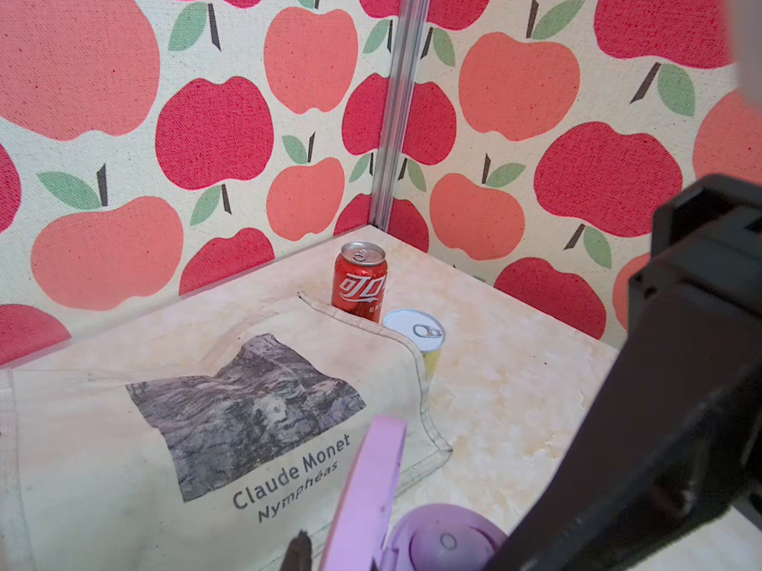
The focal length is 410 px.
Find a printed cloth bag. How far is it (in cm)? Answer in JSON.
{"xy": [166, 472], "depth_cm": 28.1}
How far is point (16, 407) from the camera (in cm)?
32.1
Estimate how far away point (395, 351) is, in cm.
41.9
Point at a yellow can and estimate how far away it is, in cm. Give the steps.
Location: (415, 324)
Endpoints: (400, 309), (439, 357)
Size in the image = sqrt((439 - 400)**2 + (357 - 309)**2) = 62 px
Physical size ~ 7.4 cm
Depth = focal length * physical size / size in the image = 410 * 7.4 / 62 = 48.9 cm
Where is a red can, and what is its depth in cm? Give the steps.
Location: (358, 283)
Endpoints: (356, 314), (363, 241)
Size in the image = sqrt((363 - 356)**2 + (314 - 241)**2) = 73 px
Physical size ~ 8.4 cm
Depth = focal length * physical size / size in the image = 410 * 8.4 / 73 = 47.2 cm
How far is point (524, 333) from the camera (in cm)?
60.3
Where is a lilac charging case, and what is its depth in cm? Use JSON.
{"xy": [440, 546], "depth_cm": 10.3}
